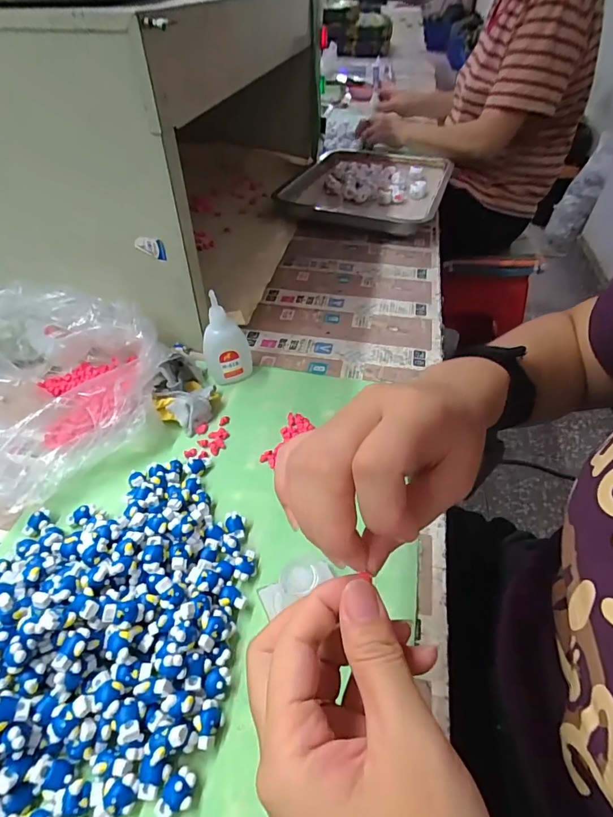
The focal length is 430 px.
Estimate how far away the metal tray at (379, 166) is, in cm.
68.3
